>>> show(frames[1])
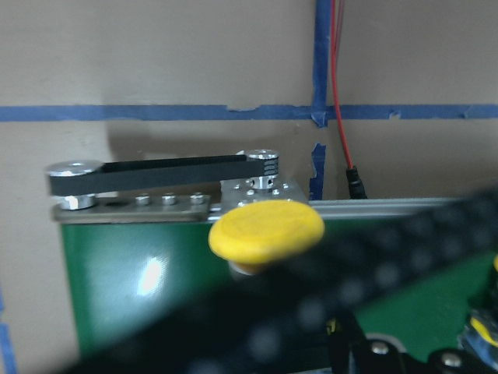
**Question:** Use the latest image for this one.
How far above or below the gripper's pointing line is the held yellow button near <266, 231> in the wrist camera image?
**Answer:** up: 39 millimeters

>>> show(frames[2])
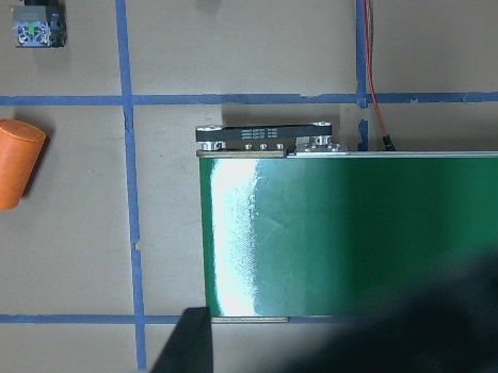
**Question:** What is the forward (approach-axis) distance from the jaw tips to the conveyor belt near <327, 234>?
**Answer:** 282 millimeters

